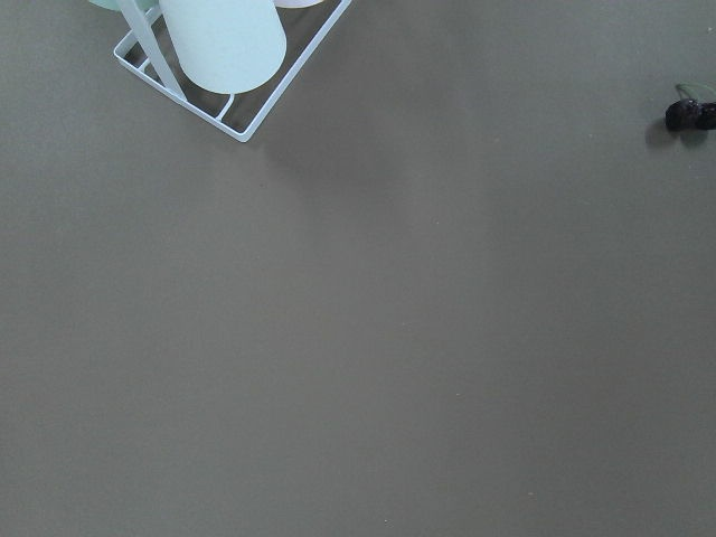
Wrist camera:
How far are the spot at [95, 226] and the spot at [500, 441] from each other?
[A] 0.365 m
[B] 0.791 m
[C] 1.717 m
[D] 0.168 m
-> [A] 0.365 m
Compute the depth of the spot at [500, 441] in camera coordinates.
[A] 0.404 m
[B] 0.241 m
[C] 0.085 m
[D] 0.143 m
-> [A] 0.404 m
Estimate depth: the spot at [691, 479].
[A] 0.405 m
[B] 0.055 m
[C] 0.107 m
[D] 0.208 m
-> [A] 0.405 m
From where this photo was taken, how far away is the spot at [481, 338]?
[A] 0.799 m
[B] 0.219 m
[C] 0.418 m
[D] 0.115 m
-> [C] 0.418 m
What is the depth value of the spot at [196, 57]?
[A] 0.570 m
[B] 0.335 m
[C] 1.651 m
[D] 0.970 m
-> [B] 0.335 m
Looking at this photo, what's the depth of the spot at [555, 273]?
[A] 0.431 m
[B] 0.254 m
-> [A] 0.431 m
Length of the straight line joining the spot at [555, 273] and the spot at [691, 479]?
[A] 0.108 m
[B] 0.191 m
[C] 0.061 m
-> [B] 0.191 m
